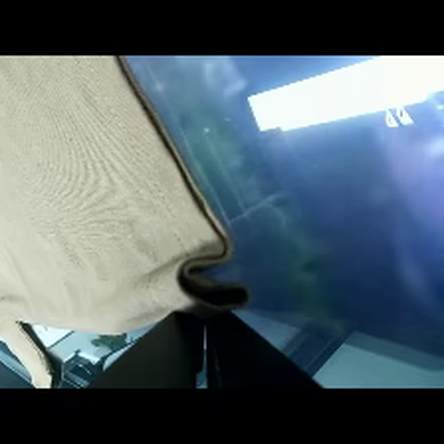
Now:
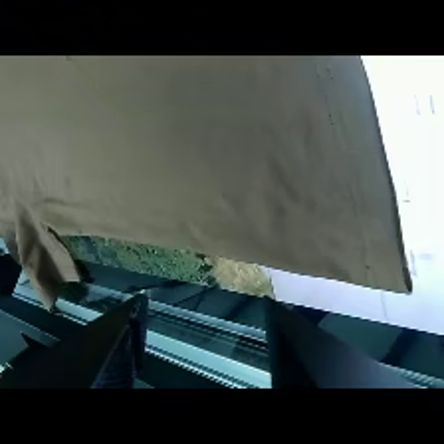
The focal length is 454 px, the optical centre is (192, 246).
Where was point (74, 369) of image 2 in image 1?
on the gripper
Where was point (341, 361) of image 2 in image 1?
on the gripper
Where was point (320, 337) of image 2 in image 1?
on the gripper
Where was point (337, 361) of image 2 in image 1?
on the gripper
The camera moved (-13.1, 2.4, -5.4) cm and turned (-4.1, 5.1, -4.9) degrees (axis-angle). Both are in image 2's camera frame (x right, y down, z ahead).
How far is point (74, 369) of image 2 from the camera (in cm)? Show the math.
Match in image 1: it moves with the camera, so can't triangulate
Depth ~ 10.6 cm
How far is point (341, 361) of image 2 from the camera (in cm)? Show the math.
Match in image 1: it moves with the camera, so can't triangulate
Depth ~ 11.1 cm
